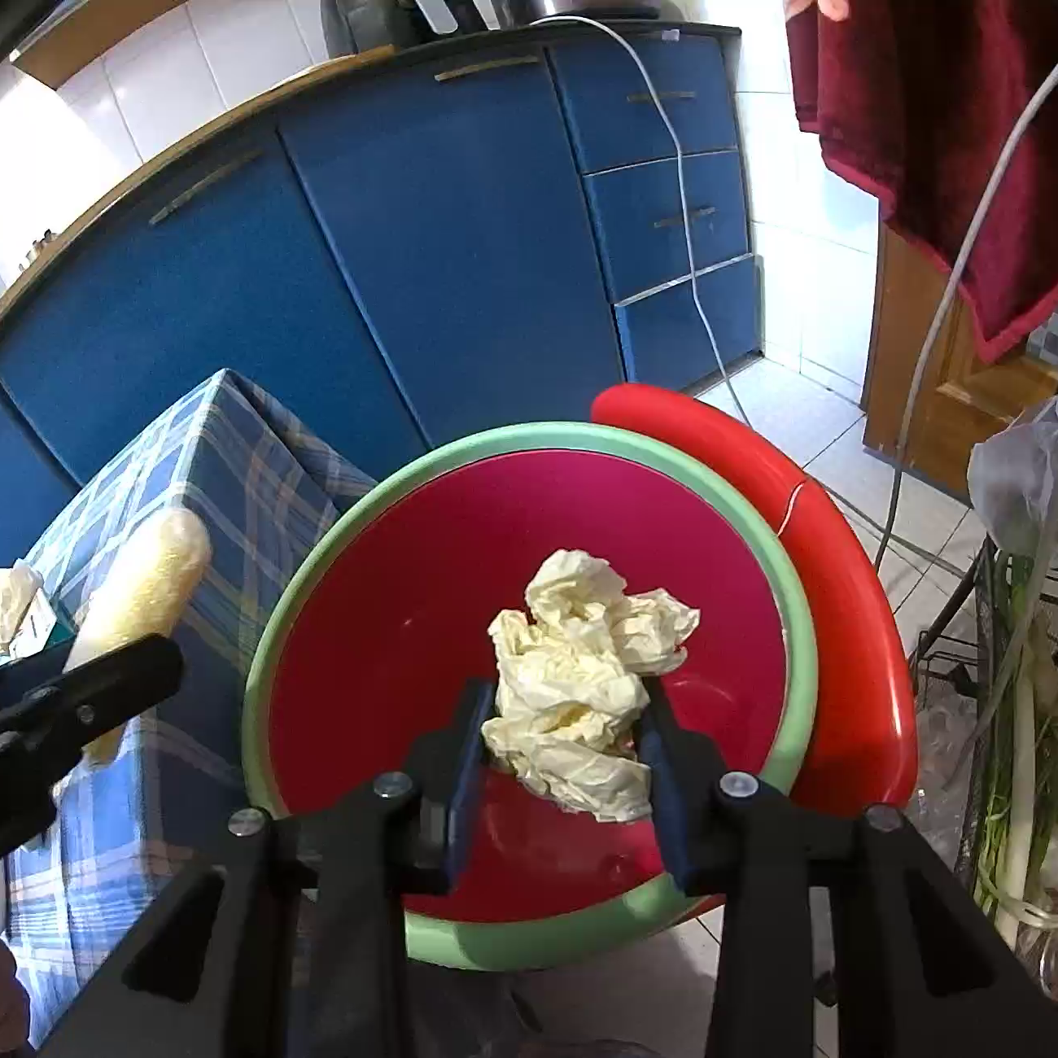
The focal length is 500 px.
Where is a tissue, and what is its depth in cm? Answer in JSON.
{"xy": [572, 696], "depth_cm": 9.3}
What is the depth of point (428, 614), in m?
0.300
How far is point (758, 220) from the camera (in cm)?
76.9
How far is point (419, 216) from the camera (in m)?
0.508
